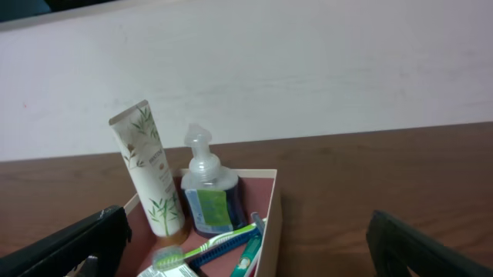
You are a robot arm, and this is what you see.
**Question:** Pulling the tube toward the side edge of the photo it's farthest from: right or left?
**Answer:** Right.

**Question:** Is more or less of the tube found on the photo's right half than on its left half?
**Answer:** Less.

